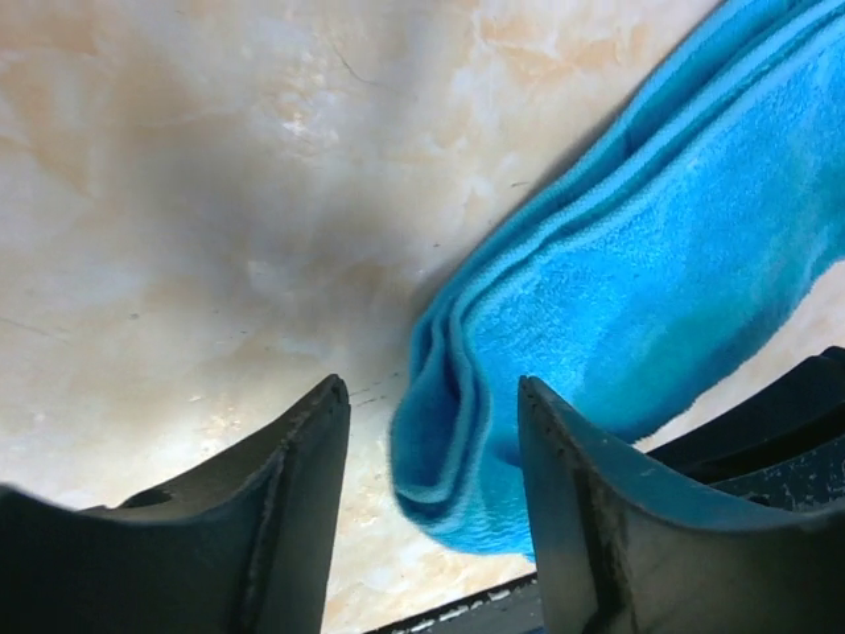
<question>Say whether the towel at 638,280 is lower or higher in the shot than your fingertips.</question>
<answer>Higher</answer>
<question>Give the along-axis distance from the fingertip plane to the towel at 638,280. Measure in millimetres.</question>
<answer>65 millimetres</answer>
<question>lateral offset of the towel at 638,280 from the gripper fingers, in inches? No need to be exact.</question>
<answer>Right by 3 inches</answer>
